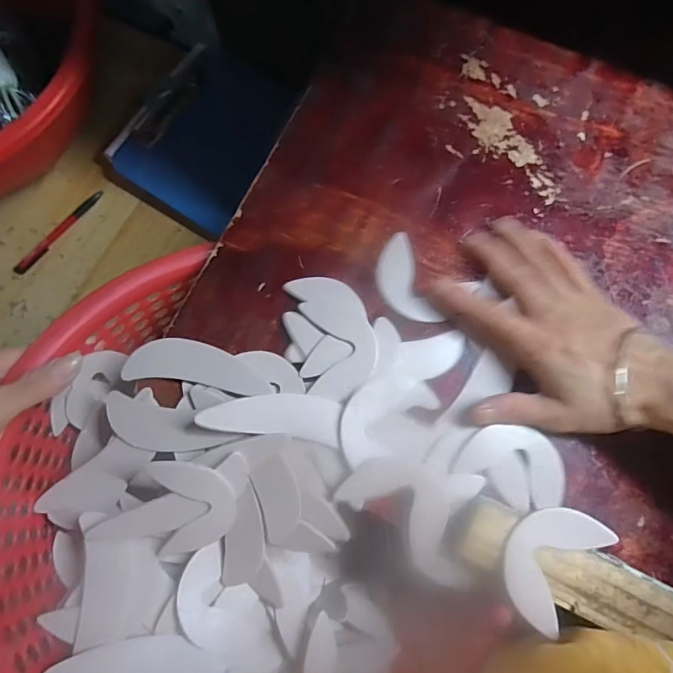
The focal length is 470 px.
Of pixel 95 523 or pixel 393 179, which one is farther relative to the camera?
pixel 393 179

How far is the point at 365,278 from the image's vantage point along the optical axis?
12.64 inches

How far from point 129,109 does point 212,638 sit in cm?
61.2

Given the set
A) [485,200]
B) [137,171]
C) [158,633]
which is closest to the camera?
[158,633]

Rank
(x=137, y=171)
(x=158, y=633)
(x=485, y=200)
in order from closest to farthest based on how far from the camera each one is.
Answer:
(x=158, y=633), (x=485, y=200), (x=137, y=171)

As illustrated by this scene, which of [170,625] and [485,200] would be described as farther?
[485,200]

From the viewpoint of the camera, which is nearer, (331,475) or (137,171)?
(331,475)

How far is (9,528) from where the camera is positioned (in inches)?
10.80

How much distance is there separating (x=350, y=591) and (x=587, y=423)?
20.4 cm

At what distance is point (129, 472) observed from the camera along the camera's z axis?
29.5 centimetres

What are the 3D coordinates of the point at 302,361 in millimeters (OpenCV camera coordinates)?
(-22, 16, 302)

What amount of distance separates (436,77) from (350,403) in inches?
10.34

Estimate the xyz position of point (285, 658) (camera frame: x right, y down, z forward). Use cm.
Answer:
(-3.3, 20.5, 29.9)

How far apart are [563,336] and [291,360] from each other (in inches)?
6.58

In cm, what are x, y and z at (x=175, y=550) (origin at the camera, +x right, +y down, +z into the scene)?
(-10.0, 13.3, 29.2)

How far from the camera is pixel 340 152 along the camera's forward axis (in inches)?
13.55

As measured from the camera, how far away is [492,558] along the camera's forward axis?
0.264 m

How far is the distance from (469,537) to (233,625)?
0.156m

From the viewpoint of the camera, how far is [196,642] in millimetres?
279

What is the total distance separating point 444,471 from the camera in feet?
0.935

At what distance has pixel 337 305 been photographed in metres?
0.308

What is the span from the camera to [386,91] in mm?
356

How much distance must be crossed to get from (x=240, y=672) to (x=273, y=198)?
0.307 metres
